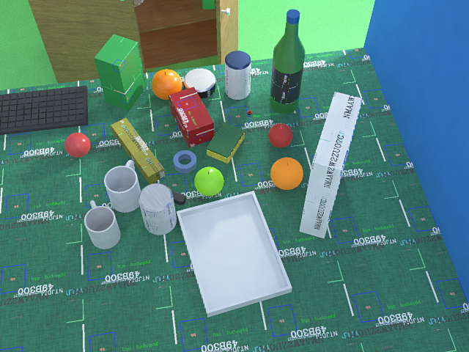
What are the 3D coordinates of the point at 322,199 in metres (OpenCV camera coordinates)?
(0.180, 0.049, 1.211)

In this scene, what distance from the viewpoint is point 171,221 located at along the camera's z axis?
1.314 metres

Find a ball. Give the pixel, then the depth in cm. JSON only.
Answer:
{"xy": [77, 144], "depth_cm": 141.6}

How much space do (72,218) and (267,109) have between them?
1.856ft

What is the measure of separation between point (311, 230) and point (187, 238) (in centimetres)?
27.9

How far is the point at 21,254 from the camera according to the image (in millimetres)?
1314

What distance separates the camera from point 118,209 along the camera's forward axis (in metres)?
1.367

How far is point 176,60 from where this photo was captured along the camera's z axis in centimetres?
270.1

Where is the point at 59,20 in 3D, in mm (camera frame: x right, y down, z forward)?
(-672, -596, 2269)

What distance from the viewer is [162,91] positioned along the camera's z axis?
4.973ft

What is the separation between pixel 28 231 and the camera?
53.00 inches

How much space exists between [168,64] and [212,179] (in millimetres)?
1453

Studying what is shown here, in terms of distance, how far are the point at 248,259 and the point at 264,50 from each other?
5.361 feet

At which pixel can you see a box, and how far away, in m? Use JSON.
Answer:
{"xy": [120, 72], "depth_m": 1.427}

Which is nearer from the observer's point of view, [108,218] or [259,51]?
[108,218]

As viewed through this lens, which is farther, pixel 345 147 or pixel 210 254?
pixel 210 254

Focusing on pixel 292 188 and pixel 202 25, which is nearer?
pixel 292 188

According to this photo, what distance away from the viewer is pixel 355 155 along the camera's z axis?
4.807 ft

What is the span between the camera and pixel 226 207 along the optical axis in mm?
1378
